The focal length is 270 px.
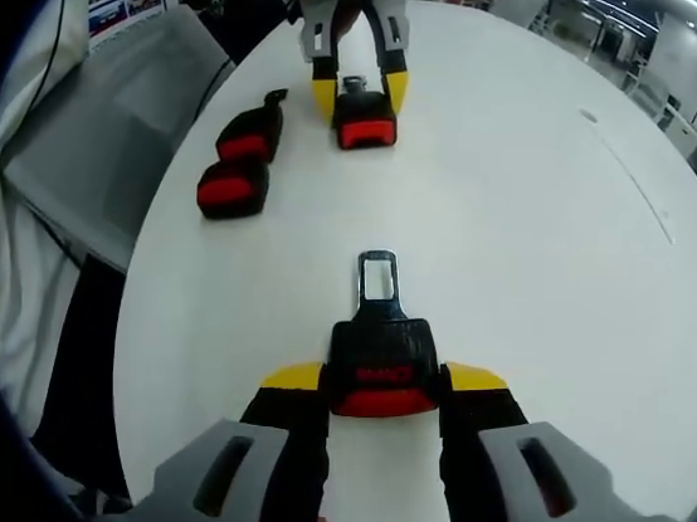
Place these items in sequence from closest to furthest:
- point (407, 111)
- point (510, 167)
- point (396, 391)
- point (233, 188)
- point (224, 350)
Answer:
1. point (396, 391)
2. point (224, 350)
3. point (233, 188)
4. point (510, 167)
5. point (407, 111)

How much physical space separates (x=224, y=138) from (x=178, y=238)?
0.09m

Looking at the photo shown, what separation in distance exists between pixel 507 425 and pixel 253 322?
0.14 meters

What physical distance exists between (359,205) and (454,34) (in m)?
0.61

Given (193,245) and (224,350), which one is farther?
(193,245)

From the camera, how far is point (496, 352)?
0.446 feet

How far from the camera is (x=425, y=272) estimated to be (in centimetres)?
16.6

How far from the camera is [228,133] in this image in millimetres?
194

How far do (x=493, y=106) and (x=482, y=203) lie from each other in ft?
0.62

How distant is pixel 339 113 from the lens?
0.21 metres

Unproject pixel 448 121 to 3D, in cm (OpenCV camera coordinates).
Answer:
(10.9, -15.6, 25.3)

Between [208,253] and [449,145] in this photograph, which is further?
[449,145]

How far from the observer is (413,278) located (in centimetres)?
16.4

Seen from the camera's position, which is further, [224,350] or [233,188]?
[233,188]

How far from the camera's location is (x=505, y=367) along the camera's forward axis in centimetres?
13.1

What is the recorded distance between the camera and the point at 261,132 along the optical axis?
19.2 centimetres

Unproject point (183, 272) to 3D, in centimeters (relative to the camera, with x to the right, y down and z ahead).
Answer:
(-12.6, 0.9, 17.4)

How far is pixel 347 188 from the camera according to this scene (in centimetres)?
20.5

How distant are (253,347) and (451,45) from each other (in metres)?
0.60

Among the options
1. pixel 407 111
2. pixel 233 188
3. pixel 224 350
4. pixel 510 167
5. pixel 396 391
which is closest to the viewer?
pixel 396 391

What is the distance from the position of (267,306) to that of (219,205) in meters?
0.08

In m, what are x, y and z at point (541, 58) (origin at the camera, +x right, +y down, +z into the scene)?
(0.493, -0.539, 0.405)

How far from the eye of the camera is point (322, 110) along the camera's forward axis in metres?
0.22
